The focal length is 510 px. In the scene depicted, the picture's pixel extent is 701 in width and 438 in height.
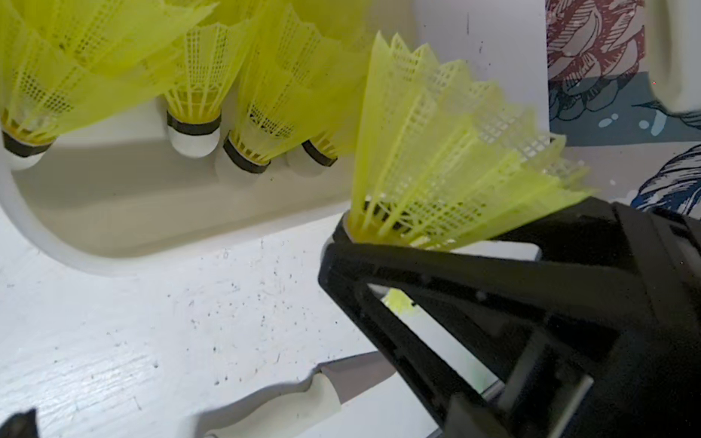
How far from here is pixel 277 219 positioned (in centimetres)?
21.9

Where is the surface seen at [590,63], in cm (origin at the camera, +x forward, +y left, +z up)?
(74.1, -31.6, 20.2)

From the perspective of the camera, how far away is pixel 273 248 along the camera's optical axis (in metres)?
0.31

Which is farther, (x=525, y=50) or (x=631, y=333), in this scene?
(x=525, y=50)

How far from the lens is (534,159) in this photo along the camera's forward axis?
0.457 feet

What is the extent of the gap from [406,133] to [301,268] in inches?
8.02

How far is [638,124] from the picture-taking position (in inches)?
28.43

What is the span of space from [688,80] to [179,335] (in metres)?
0.23

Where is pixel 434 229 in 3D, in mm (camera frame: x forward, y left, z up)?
(149, -22, -2)

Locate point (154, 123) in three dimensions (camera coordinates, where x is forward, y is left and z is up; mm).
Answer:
(234, 97, 44)

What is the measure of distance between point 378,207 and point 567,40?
70.4 centimetres

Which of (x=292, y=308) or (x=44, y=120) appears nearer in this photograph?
(x=44, y=120)

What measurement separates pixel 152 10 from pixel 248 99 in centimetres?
10.4

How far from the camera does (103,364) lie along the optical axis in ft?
0.74

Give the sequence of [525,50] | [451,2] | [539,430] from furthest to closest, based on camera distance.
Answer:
[525,50] > [451,2] > [539,430]

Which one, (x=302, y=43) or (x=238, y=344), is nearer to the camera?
(x=302, y=43)

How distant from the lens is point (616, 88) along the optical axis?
0.73 meters

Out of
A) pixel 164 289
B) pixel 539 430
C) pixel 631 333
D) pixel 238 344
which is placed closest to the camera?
pixel 631 333

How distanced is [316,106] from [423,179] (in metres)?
0.11

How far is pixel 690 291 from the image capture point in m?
0.14

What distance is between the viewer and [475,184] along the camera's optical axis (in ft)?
0.46

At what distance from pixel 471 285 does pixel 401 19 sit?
0.672ft

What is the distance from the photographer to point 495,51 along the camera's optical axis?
21.95 inches
